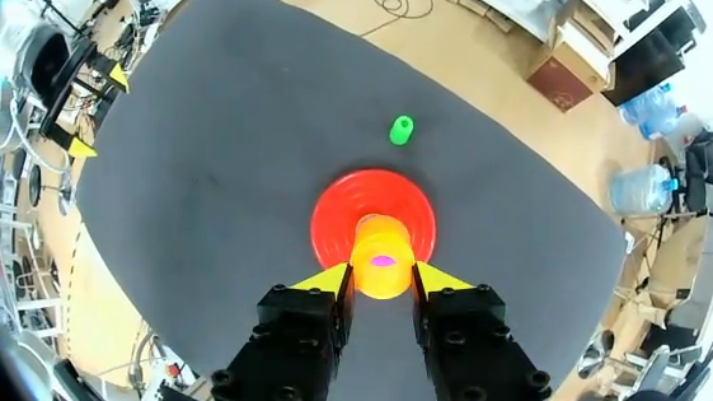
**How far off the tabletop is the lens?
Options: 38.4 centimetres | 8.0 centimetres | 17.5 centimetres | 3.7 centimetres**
38.4 centimetres

